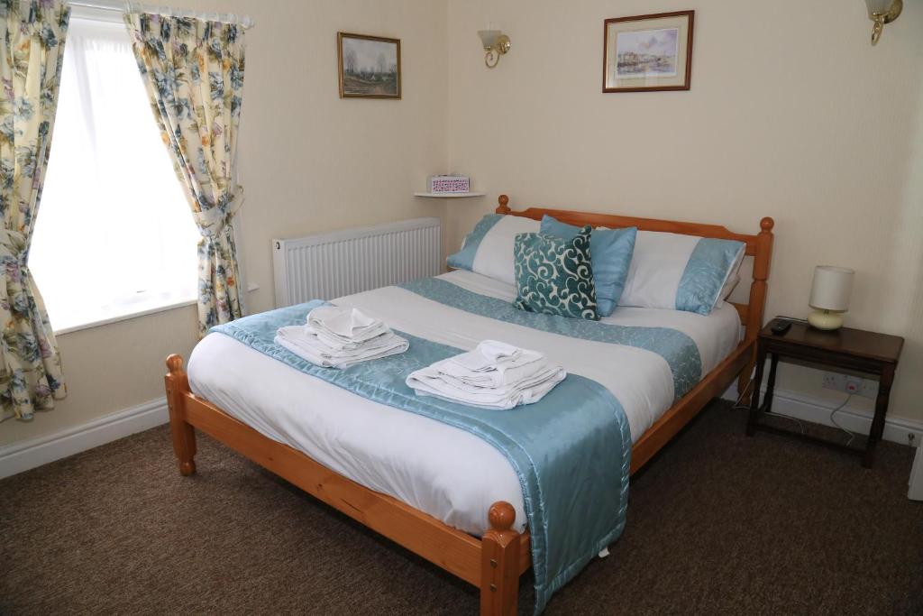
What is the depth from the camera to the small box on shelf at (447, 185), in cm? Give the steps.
Opposite edges: (429, 184), (470, 184)
Real size across the line of sight ≈ 26.9 cm
Apparent size = 470 - 429 = 41 px
Focal length ≈ 660 px
Depth = focal length × real size / apparent size = 660 × 26.9 / 41 = 433.0 cm
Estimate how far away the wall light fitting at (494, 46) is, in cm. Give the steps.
Opposite edges: (492, 29), (492, 68)
Real size across the line of sight ≈ 24.4 cm
Apparent size = 68 - 29 = 39 px
Depth = focal length × real size / apparent size = 660 × 24.4 / 39 = 412.9 cm
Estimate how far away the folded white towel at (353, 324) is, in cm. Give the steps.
Opposite edges: (306, 319), (390, 331)
Real size across the line of sight ≈ 32.6 cm
Apparent size = √((390 - 306)² + (331 - 319)²) = 85 px
Depth = focal length × real size / apparent size = 660 × 32.6 / 85 = 253.1 cm
